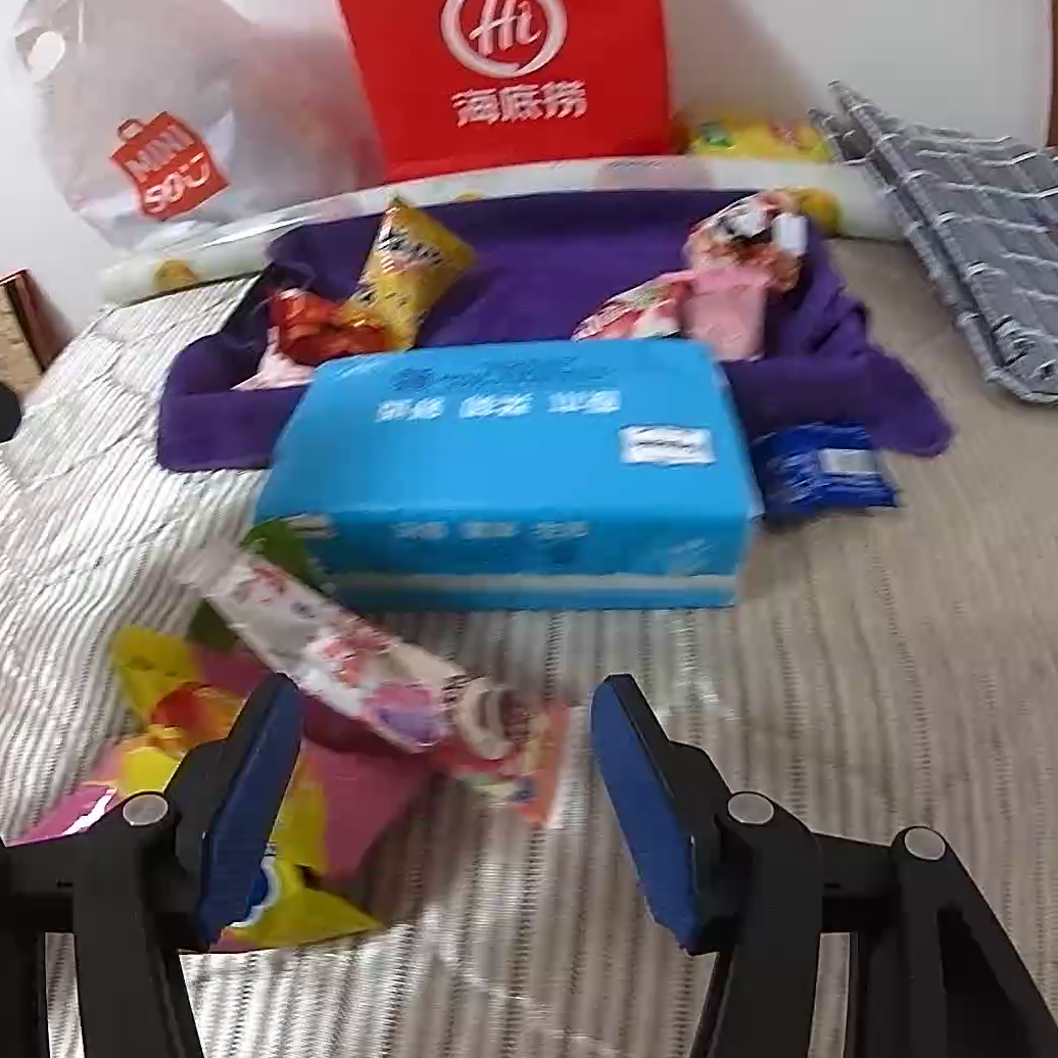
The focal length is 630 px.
In the camera's frame, what displacement brings the red paper bag at pixel (498, 8) to where the white plastic bag at pixel (181, 114) is? Give left/right, up/down and forward/back.
a) left by 235 mm / up by 46 mm / forward by 45 mm b) right by 235 mm / down by 46 mm / forward by 45 mm c) left by 235 mm / down by 46 mm / forward by 45 mm d) right by 235 mm / up by 46 mm / forward by 45 mm
Answer:
c) left by 235 mm / down by 46 mm / forward by 45 mm
To reach the blue tissue pack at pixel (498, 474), does the white plastic bag at pixel (181, 114) need to go left or right, judging by the image?
a) right b) left
Answer:
a) right
does moving the long packet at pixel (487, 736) to the white plastic bag at pixel (181, 114) mean bringing it closer to the camera or farther from the camera?
a) farther b) closer
Answer:
a) farther
In this photo, which way must the blue tissue pack travel vertically to reach the long packet: up or down?
a) up b) down
Answer:
b) down
